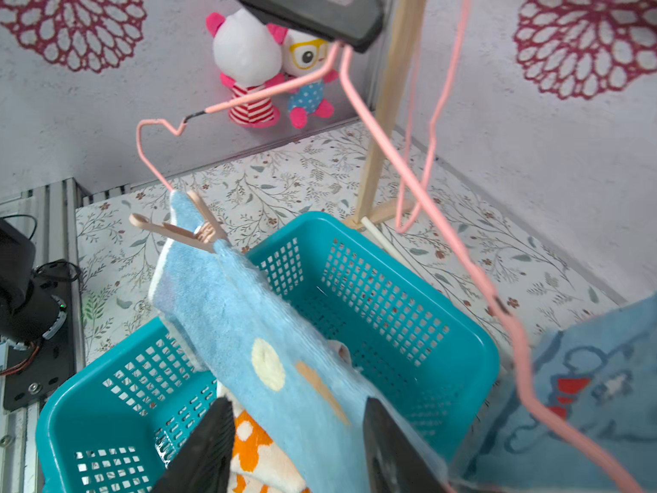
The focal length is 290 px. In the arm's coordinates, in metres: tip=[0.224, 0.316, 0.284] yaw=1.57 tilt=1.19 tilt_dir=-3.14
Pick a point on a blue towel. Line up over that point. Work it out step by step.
Blue towel: pixel (238, 326)
Where the gripper would land: (297, 475)
Gap right in the image ≈ -0.049 m
Gap up in the image ≈ 0.087 m
Image right, in the arm's axes = (cos(yaw), sin(yaw)) = (cos(1.57), sin(1.57)) = (0.001, 1.000)
Image up, in the arm's axes = (-sin(yaw), cos(yaw)) = (-1.000, 0.001)
Move = gap right * image right + gap up * image up = -0.049 * (0.001, 1.000) + 0.087 * (-1.000, 0.001) = (-0.087, -0.049) m
Goal = tip + move = (0.224, 0.316) + (-0.087, -0.049) = (0.137, 0.267) m
Distance to move = sqrt((-0.087)^2 + (-0.049)^2) = 0.100 m
Lined up to begin with (within 0.02 m)? 0.100 >= 0.02, so no
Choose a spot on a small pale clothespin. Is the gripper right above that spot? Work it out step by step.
Small pale clothespin: pixel (210, 232)
Where the gripper would land: (297, 475)
Gap right in the image ≈ -0.064 m
Gap up in the image ≈ 0.121 m
Image right, in the arm's axes = (cos(yaw), sin(yaw)) = (cos(1.57), sin(1.57)) = (0.001, 1.000)
Image up, in the arm's axes = (-sin(yaw), cos(yaw)) = (-1.000, 0.001)
Move = gap right * image right + gap up * image up = -0.064 * (0.001, 1.000) + 0.121 * (-1.000, 0.001) = (-0.121, -0.064) m
Goal = tip + move = (0.224, 0.316) + (-0.121, -0.064) = (0.103, 0.252) m
Distance to move = sqrt((-0.121)^2 + (-0.064)^2) = 0.137 m
Lined up (within 0.02 m)? 0.137 >= 0.02, so no
